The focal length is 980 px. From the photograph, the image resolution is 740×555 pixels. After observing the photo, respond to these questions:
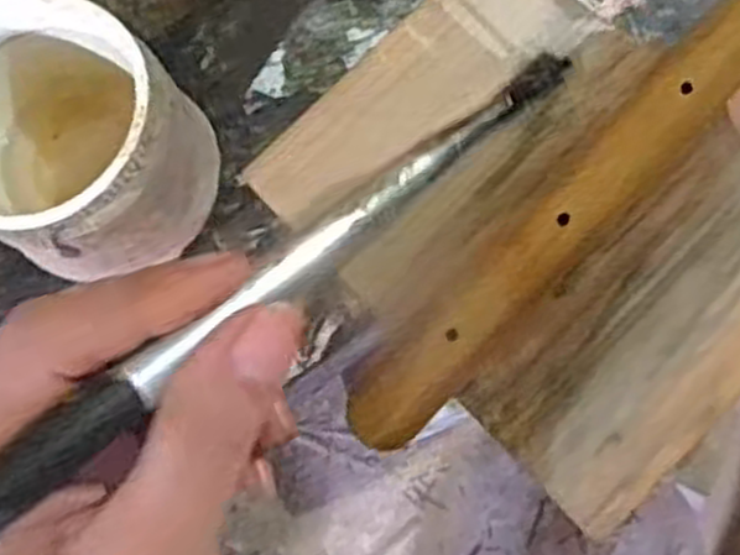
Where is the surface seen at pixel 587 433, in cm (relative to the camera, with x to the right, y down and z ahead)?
(6.5, 4.6, 29.5)

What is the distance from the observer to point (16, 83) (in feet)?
1.460

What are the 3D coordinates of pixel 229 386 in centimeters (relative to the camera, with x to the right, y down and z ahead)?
(-3.1, 2.4, 22.8)

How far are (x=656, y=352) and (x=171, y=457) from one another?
147 millimetres

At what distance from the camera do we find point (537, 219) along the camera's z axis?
25.8 cm

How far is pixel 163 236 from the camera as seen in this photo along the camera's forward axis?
1.484ft

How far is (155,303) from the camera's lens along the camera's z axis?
232mm

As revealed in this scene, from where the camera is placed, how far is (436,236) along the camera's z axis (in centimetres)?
28.8

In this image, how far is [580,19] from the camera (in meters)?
0.296

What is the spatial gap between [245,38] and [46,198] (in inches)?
5.11

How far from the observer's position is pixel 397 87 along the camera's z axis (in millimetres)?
298

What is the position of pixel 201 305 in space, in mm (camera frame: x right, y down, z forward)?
(-39, 6, 237)

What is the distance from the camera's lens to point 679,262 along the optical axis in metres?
0.293

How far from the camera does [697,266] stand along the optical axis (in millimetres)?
292
